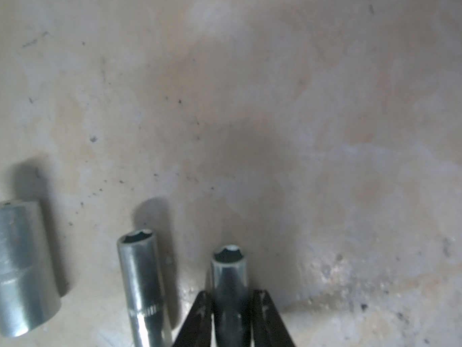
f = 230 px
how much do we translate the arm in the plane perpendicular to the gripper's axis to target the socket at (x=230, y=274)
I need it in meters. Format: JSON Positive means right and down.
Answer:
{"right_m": 0.002, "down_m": -0.021}
